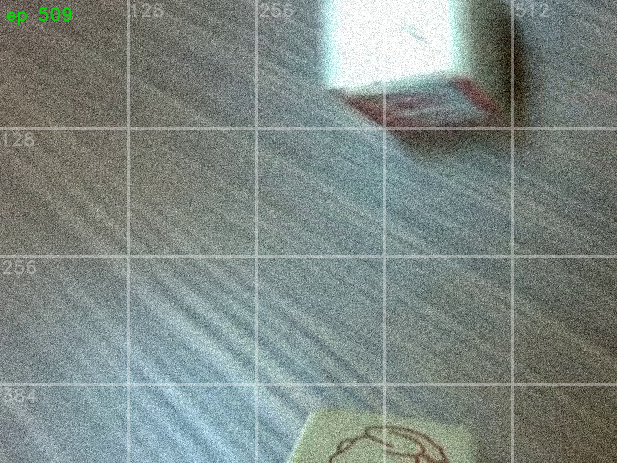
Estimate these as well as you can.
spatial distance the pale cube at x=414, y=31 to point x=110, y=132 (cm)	11.6
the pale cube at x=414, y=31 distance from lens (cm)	13.8
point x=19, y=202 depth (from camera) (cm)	23.6
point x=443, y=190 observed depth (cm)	16.3
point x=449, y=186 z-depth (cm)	16.3
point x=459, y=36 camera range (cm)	13.4
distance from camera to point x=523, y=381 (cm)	14.9
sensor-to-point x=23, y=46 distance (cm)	24.1
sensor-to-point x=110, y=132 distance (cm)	21.8
